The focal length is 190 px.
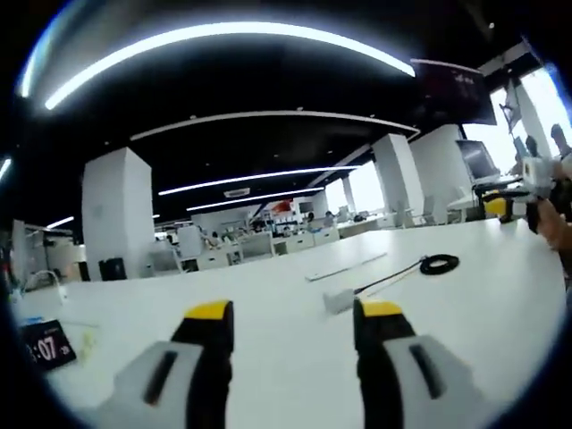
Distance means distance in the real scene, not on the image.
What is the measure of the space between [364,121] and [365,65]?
169.5cm

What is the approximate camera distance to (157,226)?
14.933 ft

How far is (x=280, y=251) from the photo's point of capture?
8.682 feet

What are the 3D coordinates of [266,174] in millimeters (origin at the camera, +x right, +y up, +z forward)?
(-616, 1069, 5084)

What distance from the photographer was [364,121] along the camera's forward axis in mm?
3489

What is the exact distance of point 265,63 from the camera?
5.839 feet

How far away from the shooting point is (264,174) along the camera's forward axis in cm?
506.5

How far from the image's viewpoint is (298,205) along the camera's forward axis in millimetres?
5050

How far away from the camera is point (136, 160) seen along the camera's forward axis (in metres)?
2.347

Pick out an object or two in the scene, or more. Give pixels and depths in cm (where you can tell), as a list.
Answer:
- cable (393, 274)
- white worktop (269, 295): 44.4 cm
- flat white strip (345, 265): 56.2 cm
- charger adapter (337, 301): 29.0 cm

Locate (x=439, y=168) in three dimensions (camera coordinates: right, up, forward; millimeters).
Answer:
(3979, 1196, 3707)

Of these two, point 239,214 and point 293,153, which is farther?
point 239,214

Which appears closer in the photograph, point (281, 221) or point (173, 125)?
point (173, 125)

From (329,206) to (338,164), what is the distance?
4.282 ft

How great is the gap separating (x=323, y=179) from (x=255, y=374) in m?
5.799

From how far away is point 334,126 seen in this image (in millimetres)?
3595

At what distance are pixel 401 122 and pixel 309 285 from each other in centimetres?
474.3
